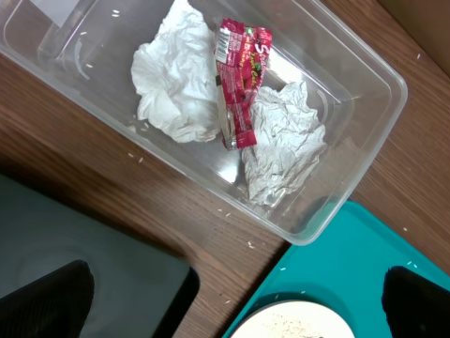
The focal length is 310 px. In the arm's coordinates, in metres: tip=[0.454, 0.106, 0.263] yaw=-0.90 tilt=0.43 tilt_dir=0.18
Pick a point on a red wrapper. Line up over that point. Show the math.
Red wrapper: at (243, 47)
Going straight down, the gripper lands at: (188, 181)
Error right in the picture ~ 0.055 m
Error up in the picture ~ 0.147 m
Picture right, in the arm's axes = (cos(yaw), sin(yaw)) = (cos(-0.90), sin(-0.90)) = (0.622, -0.783)
Picture up, in the arm's axes = (-sin(yaw), cos(yaw)) = (0.783, 0.622)
Move = error right * picture right + error up * picture up = 0.055 * (0.622, -0.783) + 0.147 * (0.783, 0.622) = (0.149, 0.048) m
New position = tip + move = (0.454, 0.106) + (0.149, 0.048) = (0.603, 0.154) m
Length of the move = sqrt(0.149**2 + 0.048**2) = 0.157 m
Lined up before moving (within 0.02 m)? 0.157 >= 0.02, so no
